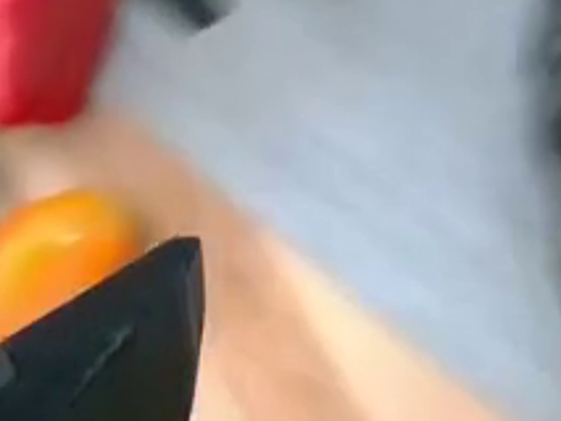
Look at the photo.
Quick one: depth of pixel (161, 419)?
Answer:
0.092 meters.
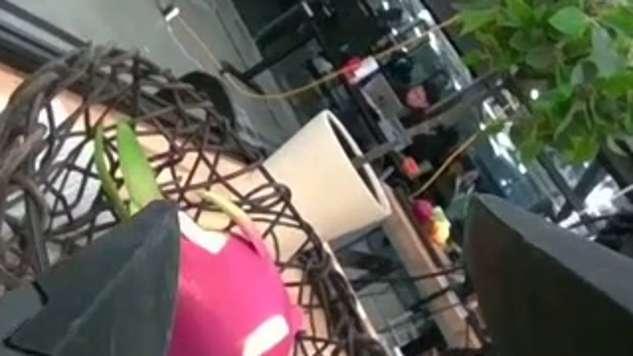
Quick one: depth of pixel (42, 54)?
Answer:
0.428 meters.
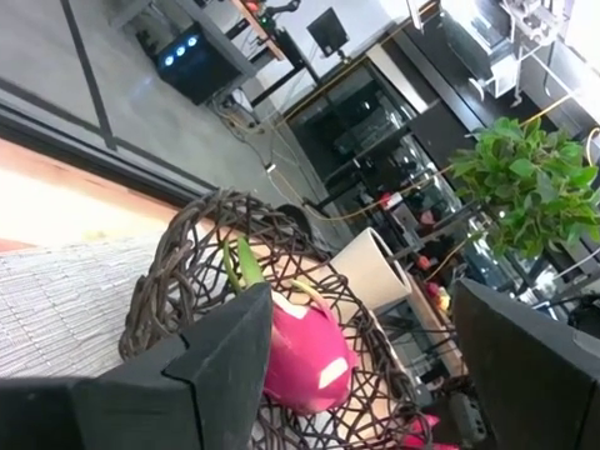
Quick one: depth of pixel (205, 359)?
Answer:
0.065 meters.
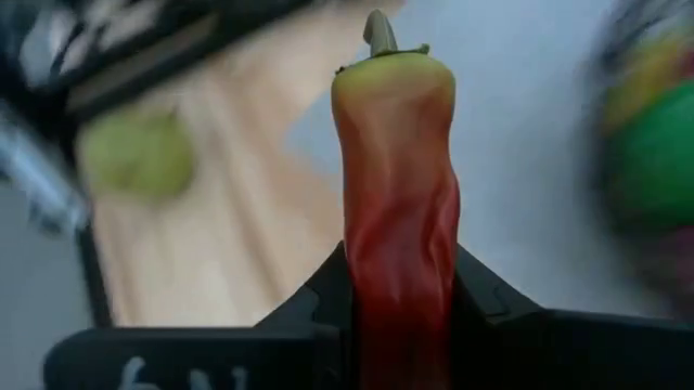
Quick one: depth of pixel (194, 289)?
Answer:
0.282 meters.
